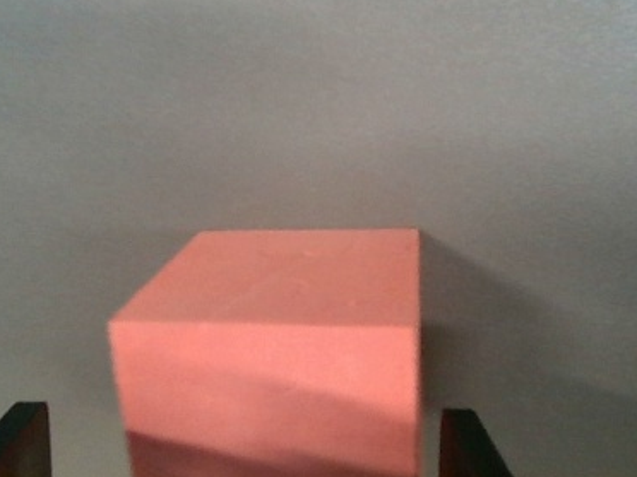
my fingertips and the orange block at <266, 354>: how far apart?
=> around 0.048 m
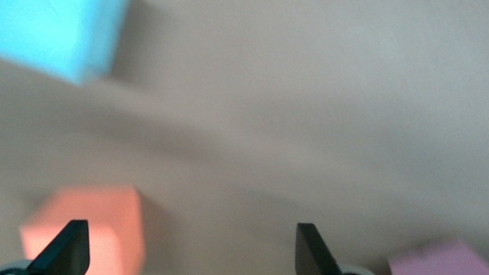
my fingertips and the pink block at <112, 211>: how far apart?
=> around 0.105 m
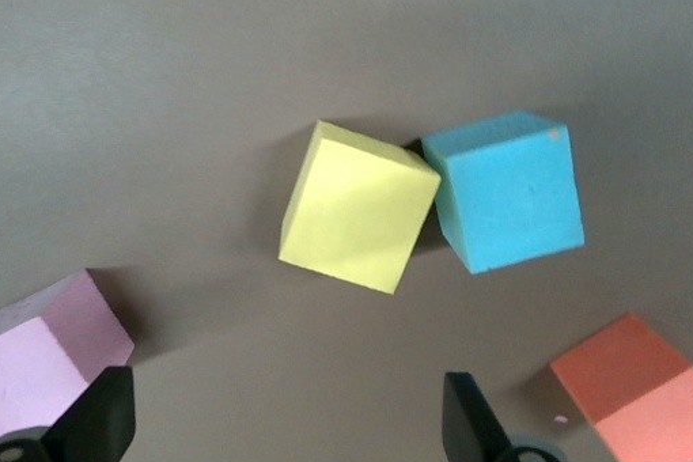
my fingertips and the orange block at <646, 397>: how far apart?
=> around 0.230 m
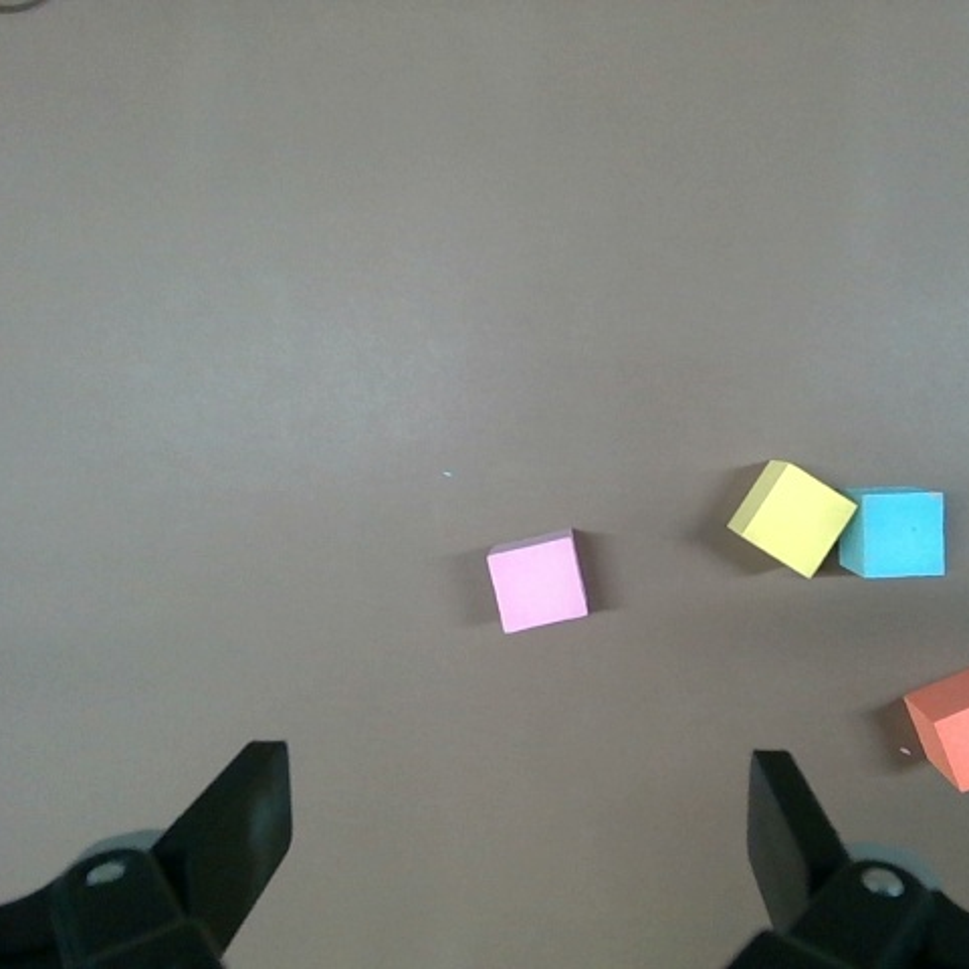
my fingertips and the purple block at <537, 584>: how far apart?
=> around 0.411 m
